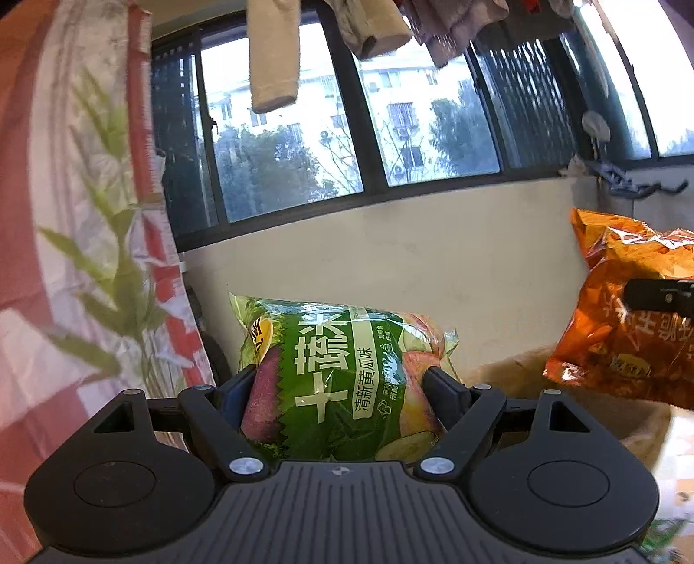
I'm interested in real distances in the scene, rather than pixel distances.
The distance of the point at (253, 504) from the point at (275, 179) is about 154 centimetres.
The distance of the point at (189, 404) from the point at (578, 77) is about 246 centimetres.
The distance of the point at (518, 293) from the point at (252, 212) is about 137 centimetres.
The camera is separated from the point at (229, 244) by 133 centimetres.
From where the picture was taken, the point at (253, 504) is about 5 centimetres away.
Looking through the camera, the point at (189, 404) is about 9 centimetres away.
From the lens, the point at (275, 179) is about 145 centimetres away.
